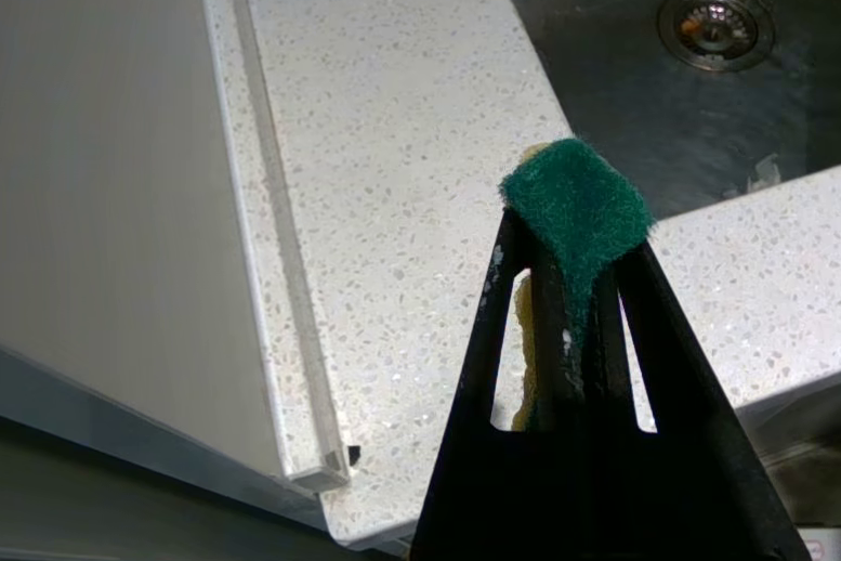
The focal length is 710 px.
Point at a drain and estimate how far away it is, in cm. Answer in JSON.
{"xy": [713, 16], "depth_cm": 72.3}
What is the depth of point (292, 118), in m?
0.394
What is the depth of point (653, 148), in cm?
64.7
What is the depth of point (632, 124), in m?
0.661
